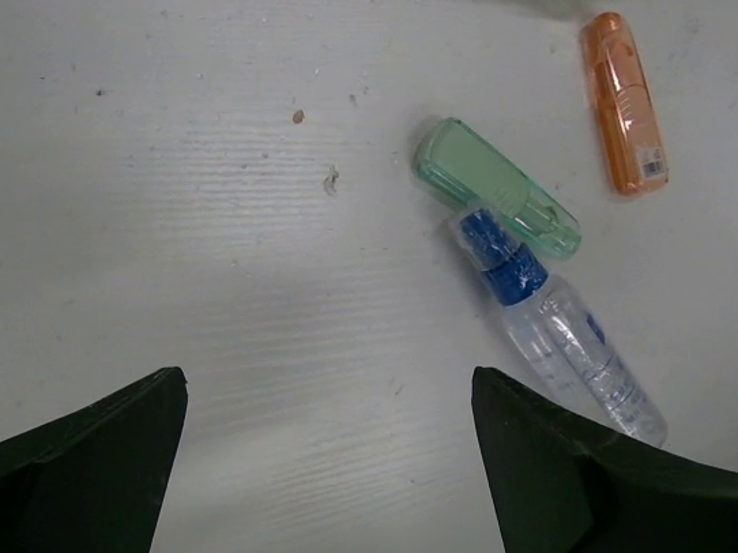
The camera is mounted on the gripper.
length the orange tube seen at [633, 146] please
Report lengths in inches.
3.3 inches.
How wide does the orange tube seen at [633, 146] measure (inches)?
1.0 inches.
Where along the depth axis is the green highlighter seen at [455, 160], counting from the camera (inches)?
8.5 inches.
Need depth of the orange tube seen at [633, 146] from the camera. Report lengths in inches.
9.6 inches.
